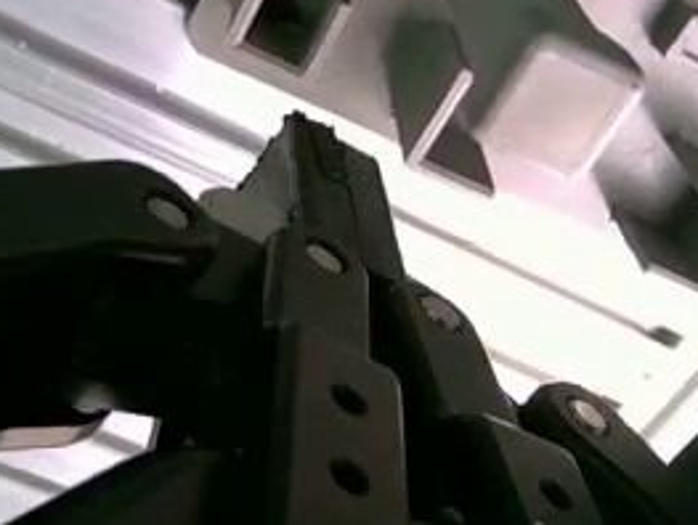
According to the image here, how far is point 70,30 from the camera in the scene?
14.11 inches

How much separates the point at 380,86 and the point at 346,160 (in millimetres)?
216

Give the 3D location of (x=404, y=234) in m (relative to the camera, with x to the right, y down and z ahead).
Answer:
(0.021, -0.011, 0.410)

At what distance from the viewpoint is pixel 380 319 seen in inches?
5.11

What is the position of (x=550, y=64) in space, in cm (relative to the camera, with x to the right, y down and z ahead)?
(4.0, -4.0, 21.8)

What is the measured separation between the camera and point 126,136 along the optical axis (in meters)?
0.38

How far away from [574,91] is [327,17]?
120mm

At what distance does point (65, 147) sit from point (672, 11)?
0.22 m

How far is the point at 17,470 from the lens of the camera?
46.8 centimetres

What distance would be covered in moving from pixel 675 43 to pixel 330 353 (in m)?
0.28

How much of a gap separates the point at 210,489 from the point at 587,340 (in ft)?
1.21

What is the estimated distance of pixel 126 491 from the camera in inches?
3.26

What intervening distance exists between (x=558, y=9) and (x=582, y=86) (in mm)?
21

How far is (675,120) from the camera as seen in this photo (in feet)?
1.25

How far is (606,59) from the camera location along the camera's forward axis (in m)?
0.22

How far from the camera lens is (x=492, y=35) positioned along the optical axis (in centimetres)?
25.1

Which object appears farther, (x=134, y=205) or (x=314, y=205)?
(x=314, y=205)

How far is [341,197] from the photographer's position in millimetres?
148

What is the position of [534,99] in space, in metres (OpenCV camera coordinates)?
(0.038, -0.034, 0.222)
